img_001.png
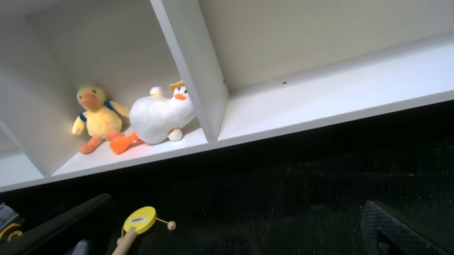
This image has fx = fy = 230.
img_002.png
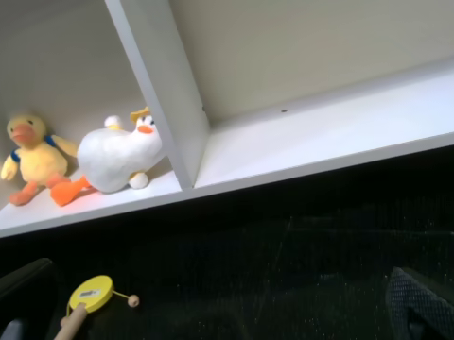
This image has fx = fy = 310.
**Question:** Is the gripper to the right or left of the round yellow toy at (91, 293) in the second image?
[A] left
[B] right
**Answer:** [B]

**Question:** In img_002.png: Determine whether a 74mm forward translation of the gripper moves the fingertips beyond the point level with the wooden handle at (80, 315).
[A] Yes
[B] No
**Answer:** [B]

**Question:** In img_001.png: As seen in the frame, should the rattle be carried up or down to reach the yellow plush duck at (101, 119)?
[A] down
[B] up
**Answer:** [B]

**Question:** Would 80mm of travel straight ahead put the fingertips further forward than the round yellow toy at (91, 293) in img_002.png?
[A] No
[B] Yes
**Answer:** [A]

